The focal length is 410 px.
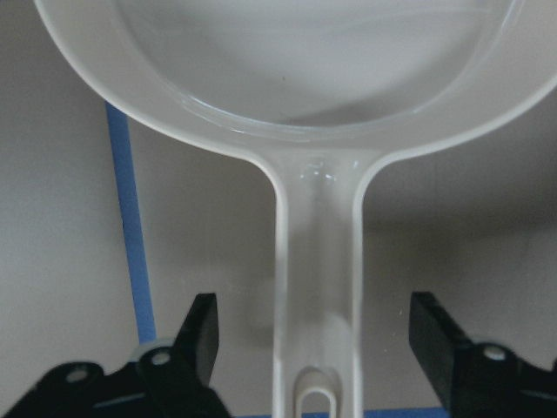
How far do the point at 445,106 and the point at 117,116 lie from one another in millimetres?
158

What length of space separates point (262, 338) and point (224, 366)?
2.7 cm

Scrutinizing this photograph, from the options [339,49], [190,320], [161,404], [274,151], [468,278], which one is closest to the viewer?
[161,404]

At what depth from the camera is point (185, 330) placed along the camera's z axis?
0.399 feet

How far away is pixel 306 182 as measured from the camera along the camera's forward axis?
16.1cm

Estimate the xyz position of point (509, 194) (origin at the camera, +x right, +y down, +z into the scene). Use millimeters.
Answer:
(115, -7, 209)

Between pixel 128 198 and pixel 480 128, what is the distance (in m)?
0.168

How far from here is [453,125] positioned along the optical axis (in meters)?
0.177

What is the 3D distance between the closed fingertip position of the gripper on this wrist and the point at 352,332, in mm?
22

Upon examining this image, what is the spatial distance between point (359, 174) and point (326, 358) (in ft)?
0.249

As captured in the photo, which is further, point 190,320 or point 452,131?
point 452,131

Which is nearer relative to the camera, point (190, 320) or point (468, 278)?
point (190, 320)

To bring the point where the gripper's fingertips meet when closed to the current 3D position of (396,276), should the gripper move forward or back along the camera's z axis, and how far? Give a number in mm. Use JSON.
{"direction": "forward", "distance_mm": 57}

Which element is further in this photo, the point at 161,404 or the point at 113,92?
the point at 113,92

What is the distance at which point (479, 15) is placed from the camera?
19.2cm

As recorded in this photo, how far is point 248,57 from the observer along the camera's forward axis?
19.4 cm

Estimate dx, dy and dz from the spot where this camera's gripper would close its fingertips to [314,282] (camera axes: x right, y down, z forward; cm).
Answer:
(0.1, -0.8, 0.8)

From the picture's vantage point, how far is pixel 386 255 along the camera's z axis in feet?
0.704

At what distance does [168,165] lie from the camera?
0.205 m

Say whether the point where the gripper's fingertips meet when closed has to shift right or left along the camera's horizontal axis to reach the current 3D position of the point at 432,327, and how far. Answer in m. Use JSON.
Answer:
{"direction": "right", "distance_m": 0.036}

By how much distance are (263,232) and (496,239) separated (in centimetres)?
12.2

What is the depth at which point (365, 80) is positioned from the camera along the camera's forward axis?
19.7 cm

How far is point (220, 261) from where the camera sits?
0.214m

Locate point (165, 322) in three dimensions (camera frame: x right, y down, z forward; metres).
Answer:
(-0.065, 0.062, 0.220)

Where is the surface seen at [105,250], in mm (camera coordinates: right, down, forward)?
(-94, 22, 213)

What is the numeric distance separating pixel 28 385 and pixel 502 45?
0.303m

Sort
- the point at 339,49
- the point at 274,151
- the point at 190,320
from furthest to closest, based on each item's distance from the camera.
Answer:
the point at 339,49 > the point at 274,151 > the point at 190,320
